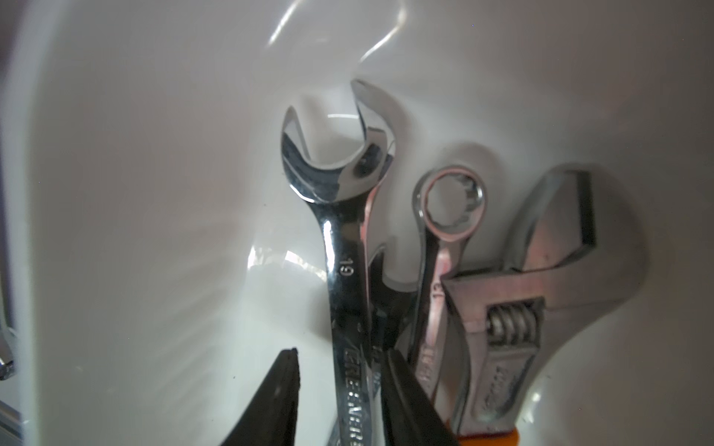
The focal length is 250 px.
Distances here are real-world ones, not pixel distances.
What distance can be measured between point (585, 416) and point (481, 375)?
60mm

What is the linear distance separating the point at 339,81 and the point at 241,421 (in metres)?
0.098

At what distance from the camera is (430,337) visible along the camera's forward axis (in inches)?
3.67

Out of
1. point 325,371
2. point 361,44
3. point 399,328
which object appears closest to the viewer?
point 361,44

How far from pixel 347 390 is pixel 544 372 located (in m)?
0.085

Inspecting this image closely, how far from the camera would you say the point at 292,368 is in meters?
0.085

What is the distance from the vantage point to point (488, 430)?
97mm

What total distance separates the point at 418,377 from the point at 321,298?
5.1cm

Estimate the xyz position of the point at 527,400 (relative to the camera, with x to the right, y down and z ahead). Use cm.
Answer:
(8.0, 7.3, 11.0)

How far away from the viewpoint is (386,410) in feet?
0.302

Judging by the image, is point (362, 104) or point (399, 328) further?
point (399, 328)

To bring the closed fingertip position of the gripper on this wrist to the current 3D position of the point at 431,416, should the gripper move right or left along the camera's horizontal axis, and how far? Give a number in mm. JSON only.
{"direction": "right", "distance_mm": 21}

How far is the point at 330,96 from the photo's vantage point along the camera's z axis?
8.9 cm

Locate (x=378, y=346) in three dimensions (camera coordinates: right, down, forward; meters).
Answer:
(0.013, 0.049, 0.105)

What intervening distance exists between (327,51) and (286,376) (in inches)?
3.87

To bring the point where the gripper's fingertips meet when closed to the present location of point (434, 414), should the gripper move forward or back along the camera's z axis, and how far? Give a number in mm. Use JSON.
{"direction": "back", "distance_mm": 31}

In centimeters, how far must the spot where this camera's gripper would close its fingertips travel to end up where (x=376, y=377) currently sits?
1.8

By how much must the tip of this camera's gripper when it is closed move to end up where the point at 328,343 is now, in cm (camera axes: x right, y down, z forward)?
(-1.0, 0.5, 2.9)

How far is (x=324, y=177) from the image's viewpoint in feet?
0.291

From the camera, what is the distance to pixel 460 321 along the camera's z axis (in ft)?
0.292

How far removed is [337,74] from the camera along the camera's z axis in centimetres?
8.5

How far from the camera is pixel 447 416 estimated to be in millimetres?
106

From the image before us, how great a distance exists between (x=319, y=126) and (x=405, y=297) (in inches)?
2.86

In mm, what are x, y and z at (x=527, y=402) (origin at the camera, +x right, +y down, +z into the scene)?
(80, 75, 111)

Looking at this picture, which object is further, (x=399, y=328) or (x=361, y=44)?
(x=399, y=328)

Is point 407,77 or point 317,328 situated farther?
point 317,328

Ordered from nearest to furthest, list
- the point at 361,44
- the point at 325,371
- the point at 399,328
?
the point at 361,44 → the point at 399,328 → the point at 325,371
